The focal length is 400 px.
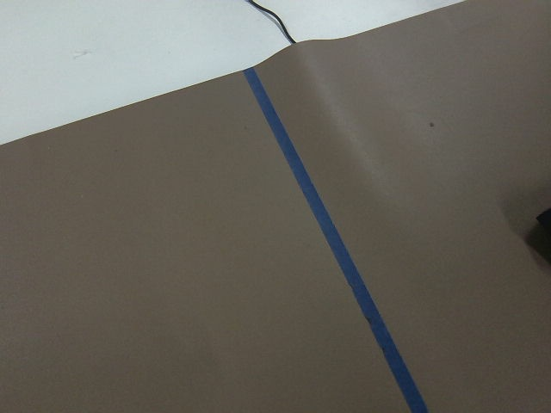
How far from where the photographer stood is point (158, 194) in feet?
1.021

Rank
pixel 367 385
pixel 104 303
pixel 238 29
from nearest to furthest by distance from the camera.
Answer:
pixel 367 385, pixel 104 303, pixel 238 29

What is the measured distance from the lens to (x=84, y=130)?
335 millimetres

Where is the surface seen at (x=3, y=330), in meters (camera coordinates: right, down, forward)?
(-0.184, 0.082, 0.269)

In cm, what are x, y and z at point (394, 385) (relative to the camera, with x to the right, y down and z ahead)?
(7.5, 11.2, 25.4)

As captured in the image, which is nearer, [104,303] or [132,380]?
[132,380]

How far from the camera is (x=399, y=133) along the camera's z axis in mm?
333

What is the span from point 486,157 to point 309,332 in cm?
20.1

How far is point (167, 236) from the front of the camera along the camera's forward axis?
0.974 ft

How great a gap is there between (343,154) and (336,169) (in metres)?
0.016

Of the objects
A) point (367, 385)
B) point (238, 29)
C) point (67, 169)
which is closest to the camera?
point (367, 385)

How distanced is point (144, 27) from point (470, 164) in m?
0.435

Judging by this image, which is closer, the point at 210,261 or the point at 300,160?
the point at 210,261

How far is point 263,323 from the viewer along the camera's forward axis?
10.65 inches

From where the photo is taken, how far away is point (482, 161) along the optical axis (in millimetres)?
322

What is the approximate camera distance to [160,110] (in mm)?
344

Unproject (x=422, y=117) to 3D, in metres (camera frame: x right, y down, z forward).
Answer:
(0.124, -0.078, 0.340)

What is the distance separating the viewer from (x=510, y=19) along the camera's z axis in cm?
38.9

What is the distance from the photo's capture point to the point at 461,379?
0.255m

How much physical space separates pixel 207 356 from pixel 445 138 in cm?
25.1

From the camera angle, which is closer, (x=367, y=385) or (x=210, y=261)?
(x=367, y=385)

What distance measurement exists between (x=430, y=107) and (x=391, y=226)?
121 mm

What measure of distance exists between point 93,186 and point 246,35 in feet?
1.018
